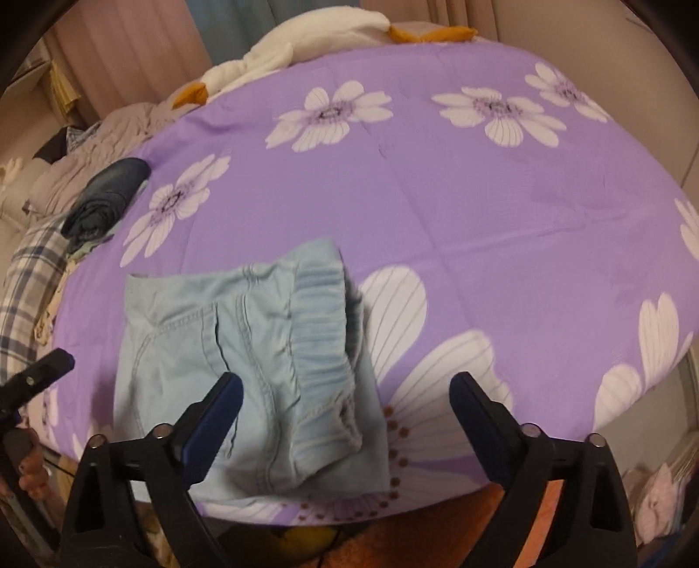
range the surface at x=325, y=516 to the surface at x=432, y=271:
7.5in.
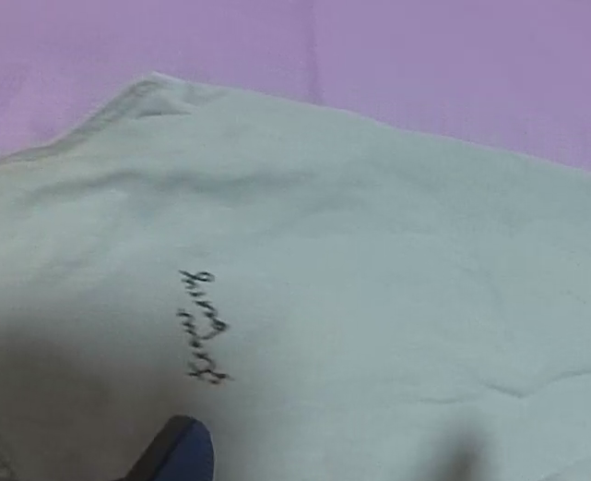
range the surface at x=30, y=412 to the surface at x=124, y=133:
3.3in.
